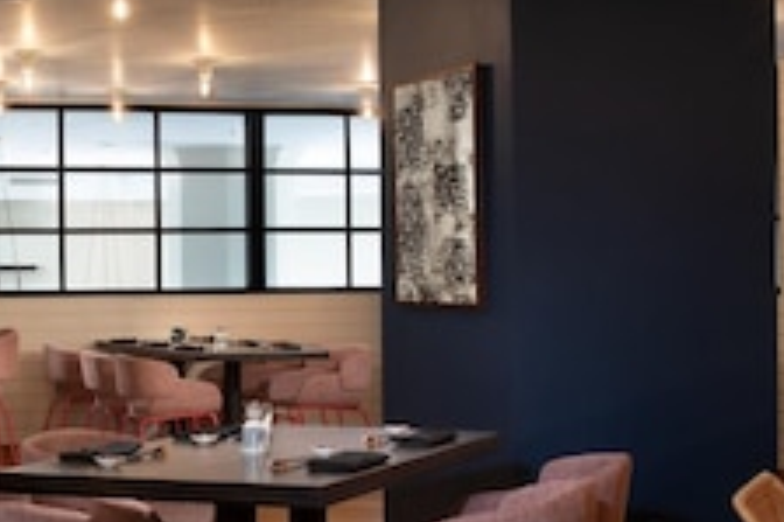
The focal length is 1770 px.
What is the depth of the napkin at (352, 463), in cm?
480.1
